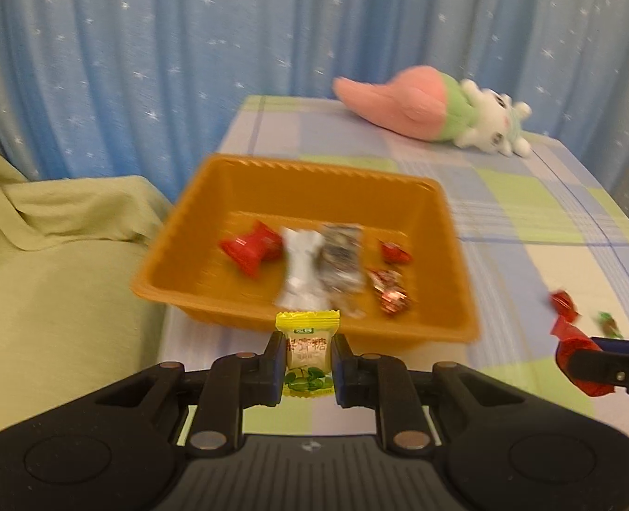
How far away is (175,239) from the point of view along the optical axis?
295mm

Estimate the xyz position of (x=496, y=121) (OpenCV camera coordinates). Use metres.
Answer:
(0.333, -0.245, 0.540)

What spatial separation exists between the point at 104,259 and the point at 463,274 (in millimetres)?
830

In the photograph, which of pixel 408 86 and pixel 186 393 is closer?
pixel 186 393

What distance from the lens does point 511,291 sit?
360mm

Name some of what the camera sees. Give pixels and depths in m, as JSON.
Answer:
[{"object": "green covered seat", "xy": [40, 264], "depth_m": 0.742}, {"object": "yellow candy packet", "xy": [308, 353], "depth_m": 0.144}, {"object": "blue star curtain", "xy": [180, 55], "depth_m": 0.665}, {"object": "orange tray", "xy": [226, 185], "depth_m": 0.396}, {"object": "red candy", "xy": [252, 248], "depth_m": 0.331}]

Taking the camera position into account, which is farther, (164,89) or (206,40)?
(164,89)

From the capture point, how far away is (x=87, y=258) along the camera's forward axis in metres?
0.773

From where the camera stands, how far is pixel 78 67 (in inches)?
25.69

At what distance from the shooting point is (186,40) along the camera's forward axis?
0.639 m

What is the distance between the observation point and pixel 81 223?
786 millimetres

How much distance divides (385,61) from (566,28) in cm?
50.3

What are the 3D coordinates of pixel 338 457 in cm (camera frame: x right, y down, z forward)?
(0.5, 3.8, 5.7)

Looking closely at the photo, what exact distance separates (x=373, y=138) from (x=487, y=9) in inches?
17.47

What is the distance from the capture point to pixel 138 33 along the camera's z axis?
23.00 inches

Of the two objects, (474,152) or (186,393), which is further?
(474,152)

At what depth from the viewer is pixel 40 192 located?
2.421ft

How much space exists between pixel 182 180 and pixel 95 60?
16.95 inches
